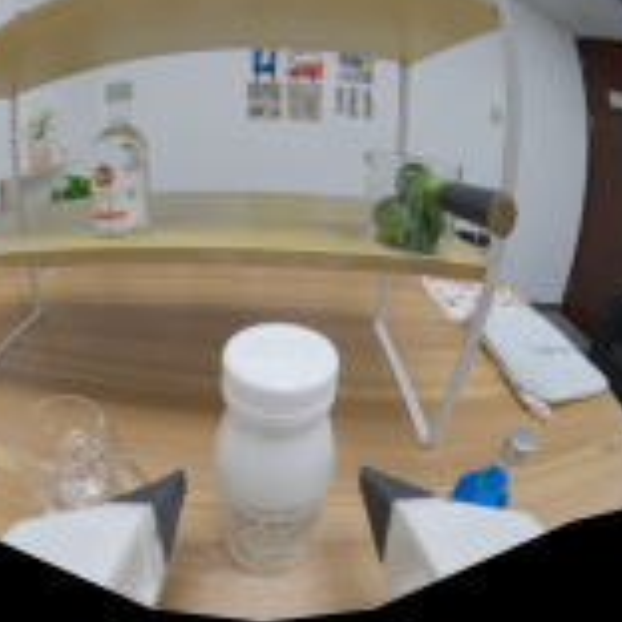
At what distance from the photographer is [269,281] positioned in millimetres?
548

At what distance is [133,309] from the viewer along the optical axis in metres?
0.430

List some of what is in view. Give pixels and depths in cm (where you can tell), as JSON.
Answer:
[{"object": "desk", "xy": [177, 360], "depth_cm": 34.2}, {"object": "small blue cap", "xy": [480, 488], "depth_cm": 16.3}, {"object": "shelf rack", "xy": [245, 241], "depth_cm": 18.7}, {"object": "glass bottle", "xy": [117, 181]}, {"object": "white bottle", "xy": [277, 452], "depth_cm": 10.7}, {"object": "clear glass", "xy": [73, 452]}]

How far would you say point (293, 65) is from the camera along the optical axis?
157.8cm

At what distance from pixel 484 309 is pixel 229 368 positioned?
17.1 cm

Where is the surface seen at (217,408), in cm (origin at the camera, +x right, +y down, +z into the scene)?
(-8.0, 8.6, 28.8)

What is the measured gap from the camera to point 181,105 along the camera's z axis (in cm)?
162.2

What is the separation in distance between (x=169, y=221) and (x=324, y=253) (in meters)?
0.119

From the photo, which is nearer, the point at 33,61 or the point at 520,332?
the point at 33,61

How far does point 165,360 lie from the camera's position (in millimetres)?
340

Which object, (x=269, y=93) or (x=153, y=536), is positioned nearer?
(x=153, y=536)

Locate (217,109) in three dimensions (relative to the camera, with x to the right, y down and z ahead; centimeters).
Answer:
(-48.8, -113.1, 166.1)

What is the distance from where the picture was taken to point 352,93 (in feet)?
5.507

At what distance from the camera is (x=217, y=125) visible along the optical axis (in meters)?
1.705

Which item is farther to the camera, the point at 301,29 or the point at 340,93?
the point at 340,93

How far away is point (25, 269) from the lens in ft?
1.721

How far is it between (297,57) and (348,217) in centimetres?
185.3

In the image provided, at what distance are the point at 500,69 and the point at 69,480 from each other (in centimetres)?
265.5
